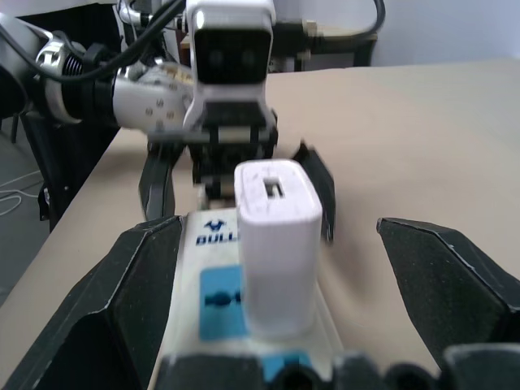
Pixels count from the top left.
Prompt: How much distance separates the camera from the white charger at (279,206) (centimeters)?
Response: 10.2 cm

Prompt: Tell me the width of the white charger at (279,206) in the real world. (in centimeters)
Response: 2.5 cm

